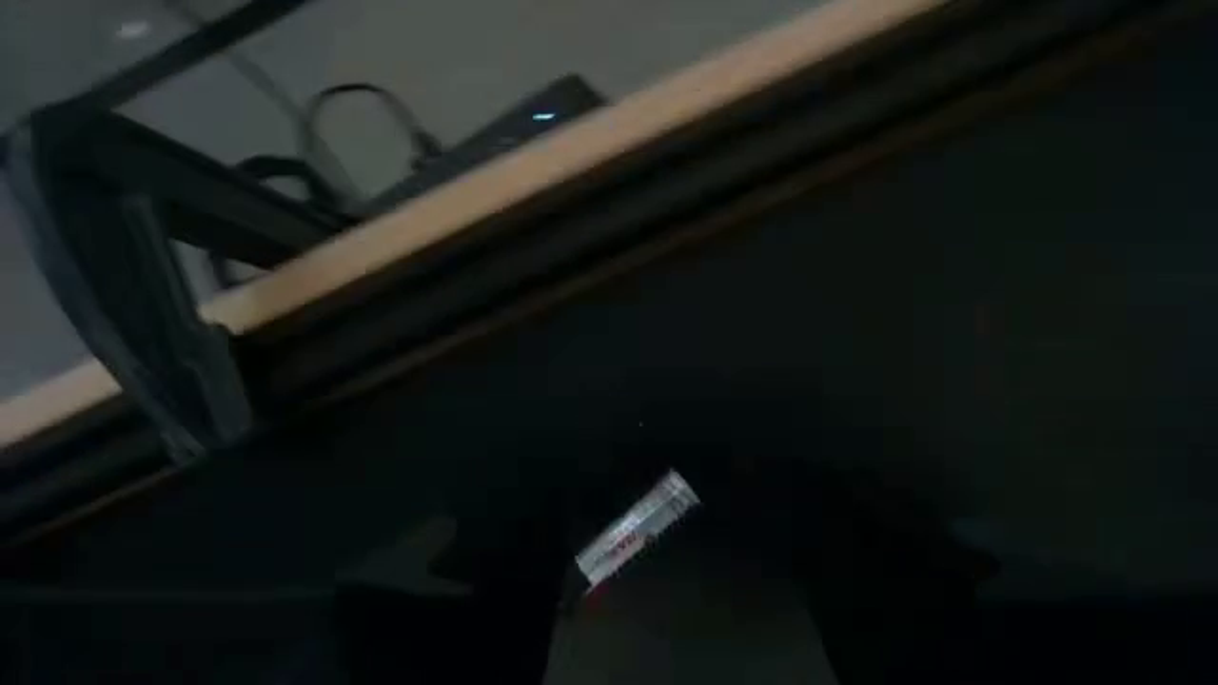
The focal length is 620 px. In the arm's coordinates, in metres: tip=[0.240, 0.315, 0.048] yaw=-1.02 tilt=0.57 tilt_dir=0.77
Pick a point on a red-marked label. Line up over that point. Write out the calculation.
Red-marked label: at (638, 528)
Going straight down, the gripper lands at: (680, 461)
Error right in the picture: about -0.010 m
Error up in the picture: about -0.017 m
Picture right, in the arm's axes = (cos(yaw), sin(yaw)) = (cos(-1.02), sin(-1.02)) = (0.523, -0.852)
Picture up, in the arm's axes = (-sin(yaw), cos(yaw)) = (0.852, 0.523)
Move = error right * picture right + error up * picture up = -0.010 * (0.523, -0.852) + (-0.017) * (0.852, 0.523) = (-0.020, 0.000) m
Goal = tip + move = (0.240, 0.315) + (-0.020, 0.000) = (0.220, 0.315) m
Length of the move = sqrt((-0.020)^2 + 0.000^2) = 0.02000 m
Lined up before the move (within 0.02 m)? 0.02000 >= 0.02, so no
